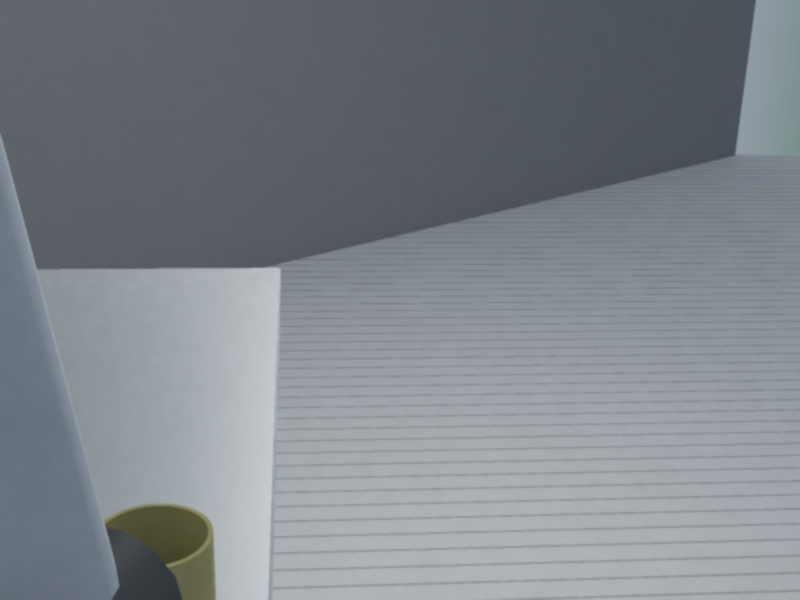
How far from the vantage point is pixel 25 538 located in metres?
0.466

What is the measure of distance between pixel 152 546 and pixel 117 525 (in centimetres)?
3.2

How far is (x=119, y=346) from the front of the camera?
1.178 m

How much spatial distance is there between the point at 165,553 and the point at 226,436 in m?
0.258

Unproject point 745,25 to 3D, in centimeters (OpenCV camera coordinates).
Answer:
(149.7, -118.9, 504.7)

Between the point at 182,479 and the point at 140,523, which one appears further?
the point at 182,479

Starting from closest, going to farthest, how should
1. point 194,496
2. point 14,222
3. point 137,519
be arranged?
point 14,222 → point 137,519 → point 194,496

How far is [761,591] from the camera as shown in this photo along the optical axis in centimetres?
218.2

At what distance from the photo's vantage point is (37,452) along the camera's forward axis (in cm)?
46.1

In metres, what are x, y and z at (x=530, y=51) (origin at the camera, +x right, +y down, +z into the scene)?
(0.476, -0.906, 4.246)

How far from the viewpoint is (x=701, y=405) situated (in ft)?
9.534

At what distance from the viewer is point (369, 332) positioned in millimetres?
3283

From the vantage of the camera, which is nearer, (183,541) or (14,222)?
(14,222)

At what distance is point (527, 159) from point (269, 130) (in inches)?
46.94

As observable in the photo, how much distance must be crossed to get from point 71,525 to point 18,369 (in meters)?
0.071

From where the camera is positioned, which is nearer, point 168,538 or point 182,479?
point 168,538

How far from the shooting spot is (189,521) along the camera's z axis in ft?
2.425

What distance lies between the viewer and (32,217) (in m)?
3.194

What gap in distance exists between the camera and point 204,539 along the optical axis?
2.401 feet

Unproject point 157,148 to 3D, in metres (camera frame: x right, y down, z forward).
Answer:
(-0.703, -0.439, 3.379)

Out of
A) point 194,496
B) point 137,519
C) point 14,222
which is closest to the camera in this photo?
point 14,222

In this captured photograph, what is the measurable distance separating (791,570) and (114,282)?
1.512 m

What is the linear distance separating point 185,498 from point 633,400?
215.0cm
